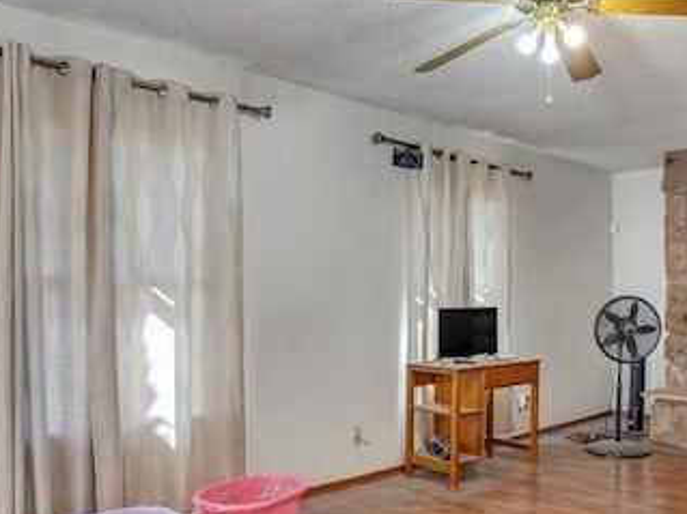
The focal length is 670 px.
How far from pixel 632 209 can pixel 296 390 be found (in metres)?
3.92

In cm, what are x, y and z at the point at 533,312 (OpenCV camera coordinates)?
(158, 46, 535)

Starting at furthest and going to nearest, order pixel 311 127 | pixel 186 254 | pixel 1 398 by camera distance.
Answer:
pixel 311 127 → pixel 186 254 → pixel 1 398

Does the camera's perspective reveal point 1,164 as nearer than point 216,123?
Yes

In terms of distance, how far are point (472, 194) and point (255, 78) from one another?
1776mm

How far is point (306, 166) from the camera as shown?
396cm

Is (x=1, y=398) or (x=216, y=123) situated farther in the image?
(x=216, y=123)

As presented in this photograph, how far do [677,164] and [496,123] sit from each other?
1743mm

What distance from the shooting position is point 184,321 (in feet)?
10.8

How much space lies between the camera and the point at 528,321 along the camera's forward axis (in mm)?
5300

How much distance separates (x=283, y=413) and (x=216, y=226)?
3.61ft

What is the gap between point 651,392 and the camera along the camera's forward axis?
15.7 ft

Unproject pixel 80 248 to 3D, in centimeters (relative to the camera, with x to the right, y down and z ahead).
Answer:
(-108, -2, 298)

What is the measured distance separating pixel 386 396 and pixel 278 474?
0.90 meters

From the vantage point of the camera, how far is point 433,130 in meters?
4.65

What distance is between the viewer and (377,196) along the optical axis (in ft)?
14.1

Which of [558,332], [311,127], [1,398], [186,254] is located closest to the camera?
[1,398]

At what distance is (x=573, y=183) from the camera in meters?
5.80

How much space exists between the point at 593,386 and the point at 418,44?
13.1 feet

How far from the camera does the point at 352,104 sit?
4.20 m

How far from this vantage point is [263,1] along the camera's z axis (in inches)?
112

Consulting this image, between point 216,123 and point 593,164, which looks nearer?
point 216,123

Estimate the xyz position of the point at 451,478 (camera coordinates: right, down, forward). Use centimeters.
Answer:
(64, 132, 381)
